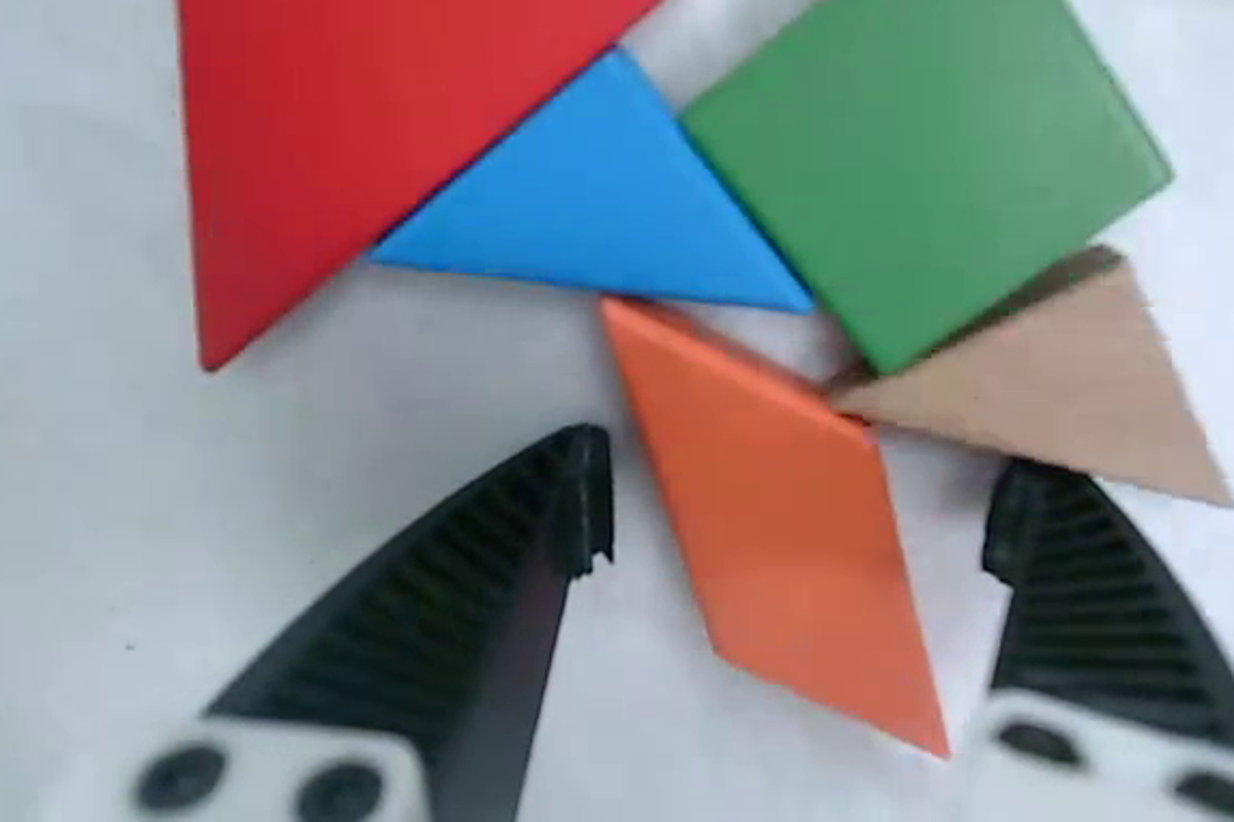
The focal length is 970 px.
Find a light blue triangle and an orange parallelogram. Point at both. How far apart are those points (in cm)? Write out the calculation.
Light blue triangle: pixel (597, 204), depth ~ 9.0 cm
Orange parallelogram: pixel (786, 533), depth ~ 10.6 cm
Difference across the image ~ 3.9 cm
Depth difference = 10.6 - 9.0 = 1.6 cm
Total distance = sqrt(difference across the image**2 + depth difference**2) = sqrt(3.9**2 + 1.6**2) = 4.2 cm
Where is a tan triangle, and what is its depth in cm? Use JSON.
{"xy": [1069, 389], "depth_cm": 9.5}
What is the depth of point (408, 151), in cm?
9.0
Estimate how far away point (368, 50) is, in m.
0.087
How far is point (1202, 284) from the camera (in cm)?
10.5
